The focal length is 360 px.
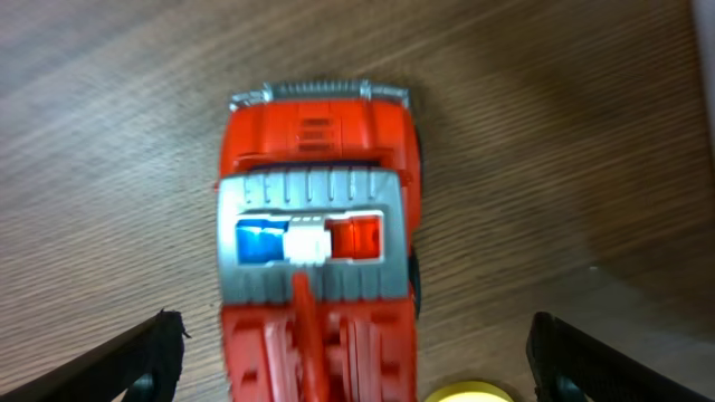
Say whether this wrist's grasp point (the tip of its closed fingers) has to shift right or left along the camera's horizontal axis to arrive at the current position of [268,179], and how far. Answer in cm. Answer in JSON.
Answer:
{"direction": "left", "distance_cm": 1.8}

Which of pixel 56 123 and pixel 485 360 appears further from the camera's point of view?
pixel 485 360

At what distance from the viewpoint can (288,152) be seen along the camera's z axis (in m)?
0.092

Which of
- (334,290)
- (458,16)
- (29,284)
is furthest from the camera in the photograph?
(29,284)

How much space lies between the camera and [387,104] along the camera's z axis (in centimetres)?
9.9

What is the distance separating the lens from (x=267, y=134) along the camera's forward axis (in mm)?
94

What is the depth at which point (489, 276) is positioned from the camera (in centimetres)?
15.4

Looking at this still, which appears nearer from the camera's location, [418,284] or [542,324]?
[542,324]

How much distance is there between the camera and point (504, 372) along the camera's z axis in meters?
0.167

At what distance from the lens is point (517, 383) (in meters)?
0.168

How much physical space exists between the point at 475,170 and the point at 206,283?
120 millimetres

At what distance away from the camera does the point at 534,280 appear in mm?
155

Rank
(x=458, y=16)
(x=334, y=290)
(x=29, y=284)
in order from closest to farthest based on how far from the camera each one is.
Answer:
(x=334, y=290) → (x=458, y=16) → (x=29, y=284)

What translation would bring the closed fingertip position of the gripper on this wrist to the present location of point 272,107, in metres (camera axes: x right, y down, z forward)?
(-0.022, -0.059, 0.001)

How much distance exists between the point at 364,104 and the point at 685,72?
0.129 metres

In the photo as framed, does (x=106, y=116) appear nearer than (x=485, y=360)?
Yes

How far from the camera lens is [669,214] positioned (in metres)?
0.148

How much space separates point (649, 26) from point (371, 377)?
0.505 feet

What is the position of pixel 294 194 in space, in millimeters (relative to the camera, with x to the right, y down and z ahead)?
(-14, -1, 77)

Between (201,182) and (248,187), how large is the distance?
7.4 centimetres

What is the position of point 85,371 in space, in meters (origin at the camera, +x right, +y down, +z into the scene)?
(-0.048, 0.030, 0.063)

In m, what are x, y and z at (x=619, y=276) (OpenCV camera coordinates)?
(0.113, 0.032, 0.155)

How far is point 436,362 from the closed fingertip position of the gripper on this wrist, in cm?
8.8

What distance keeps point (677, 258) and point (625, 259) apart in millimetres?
23

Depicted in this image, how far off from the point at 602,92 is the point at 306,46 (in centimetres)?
11.2

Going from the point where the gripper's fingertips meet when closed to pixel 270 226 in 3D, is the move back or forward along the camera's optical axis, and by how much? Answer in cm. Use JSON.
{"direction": "back", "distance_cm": 1.9}

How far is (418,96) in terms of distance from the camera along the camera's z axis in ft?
0.443
